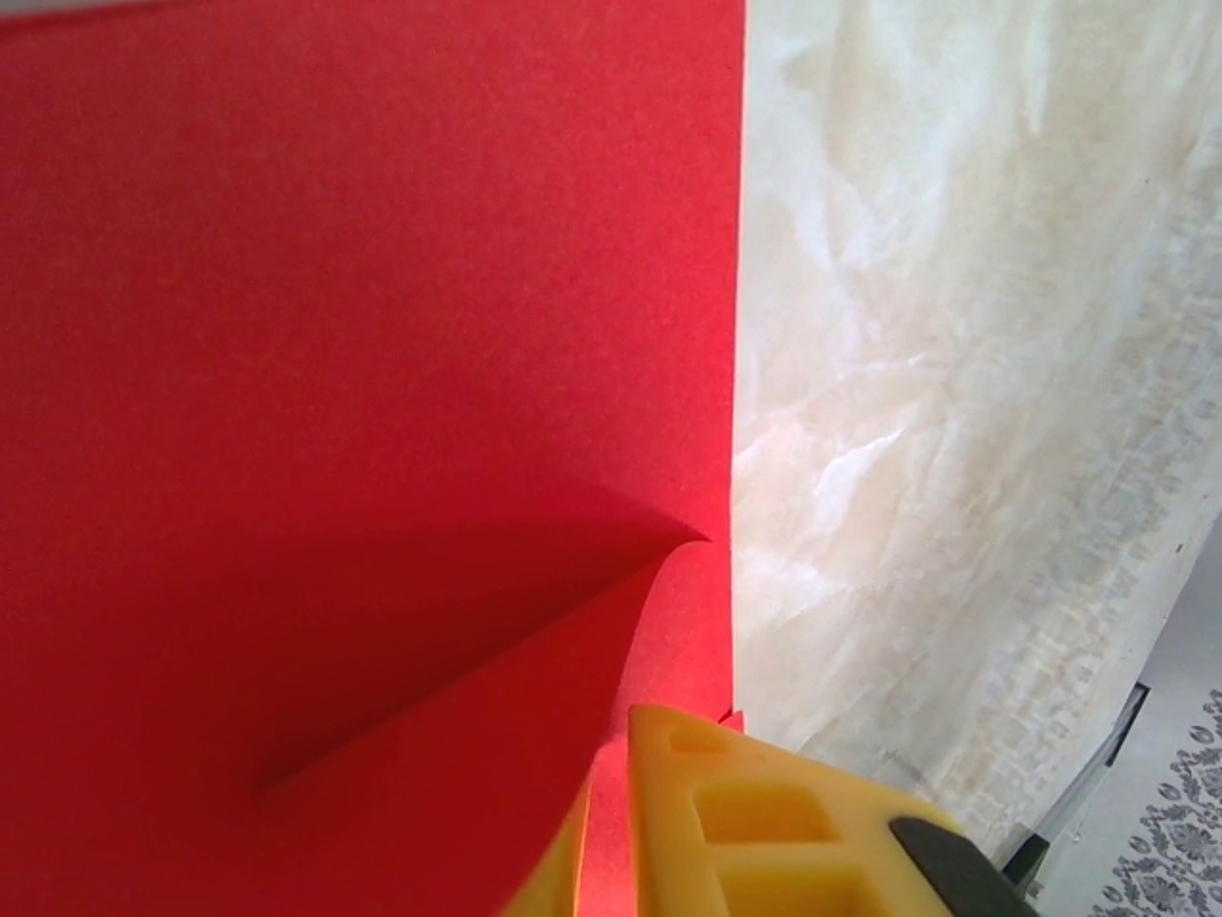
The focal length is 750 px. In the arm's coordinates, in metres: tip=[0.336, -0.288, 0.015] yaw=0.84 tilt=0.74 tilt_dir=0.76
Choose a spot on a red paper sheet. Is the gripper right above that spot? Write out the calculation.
Red paper sheet: pixel (367, 314)
Going straight down, the gripper lands at: (605, 739)
Gap right in the picture ≈ -0.021 m
Gap up in the picture ≈ 0.058 m
Picture right, in the arm's axes = (cos(yaw), sin(yaw)) = (cos(0.84), sin(0.84)) = (0.667, 0.745)
Picture up, in the arm's axes = (-sin(yaw), cos(yaw)) = (-0.745, 0.667)
Move = gap right × picture right + gap up × picture up = -0.021 × (0.667, 0.745) + 0.058 × (-0.745, 0.667) = (-0.057, 0.023) m
Target = tip + move = (0.336, -0.288) + (-0.057, 0.023) = (0.279, -0.265) m
Distance to move = √((-0.057)² + 0.023²) = 0.061 m
Lined up (within 0.02 m)? 0.061 ≥ 0.02, so no
